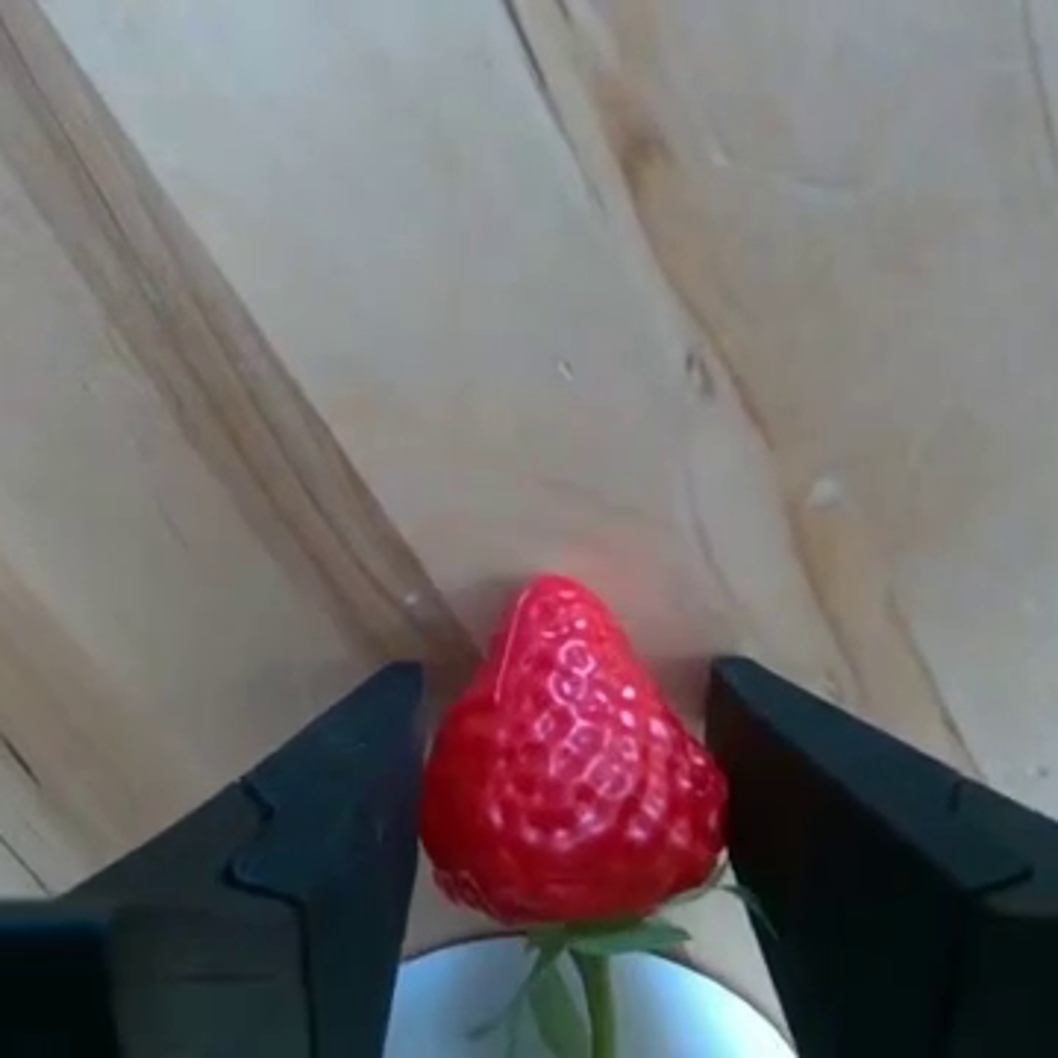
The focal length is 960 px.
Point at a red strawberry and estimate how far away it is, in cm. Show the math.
Location: (571, 818)
Opposite edges: (476, 677), (639, 915)
Apparent size = √((639 - 476)² + (915 - 677)²) = 288 px
Real size ≈ 2.5 cm
Depth = focal length · real size / apparent size = 960 · 2.5 / 288 = 8.3 cm
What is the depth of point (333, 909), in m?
0.065
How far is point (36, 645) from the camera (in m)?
0.114
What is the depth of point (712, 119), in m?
0.081
